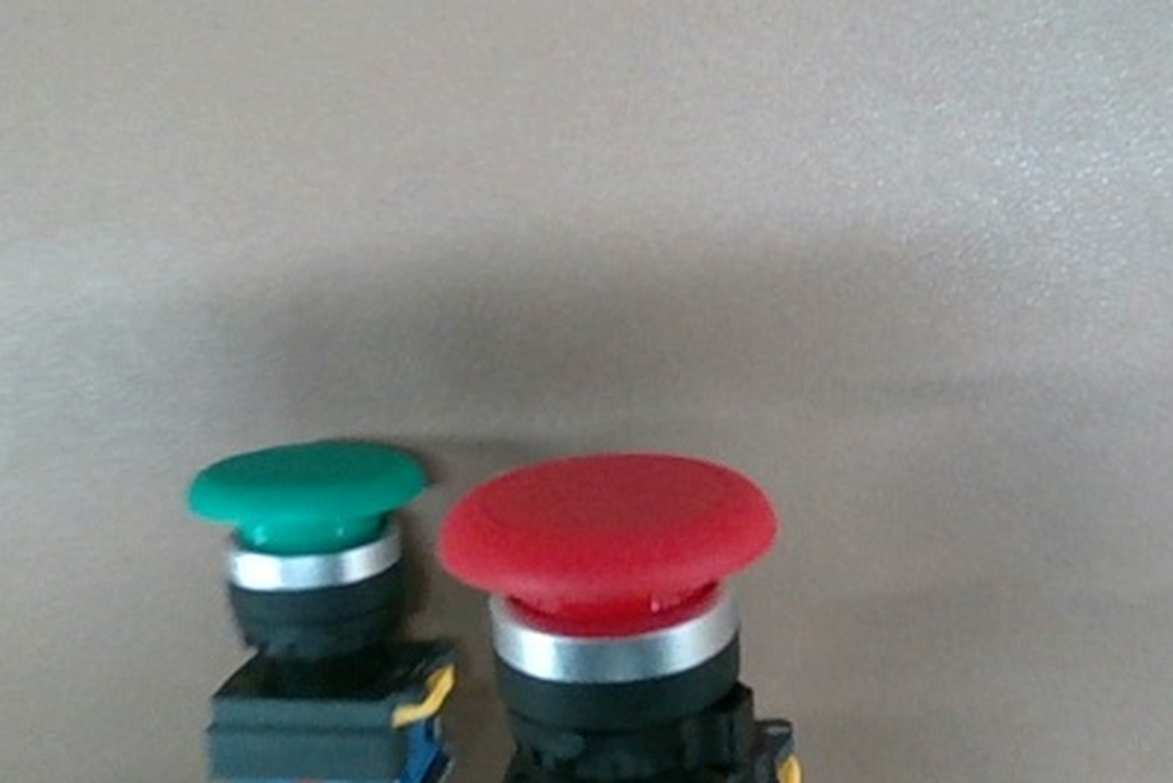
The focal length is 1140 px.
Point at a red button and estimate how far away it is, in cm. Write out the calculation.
Location: (608, 543)
Edge pixels: (441, 545), (766, 545)
Apparent size = 766 - 441 = 325 px
Physical size ≈ 3.9 cm
Depth = focal length * physical size / apparent size = 1140 * 3.9 / 325 = 13.7 cm
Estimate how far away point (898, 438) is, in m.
0.20
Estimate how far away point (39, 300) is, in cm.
21.2
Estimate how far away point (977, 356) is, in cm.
19.5
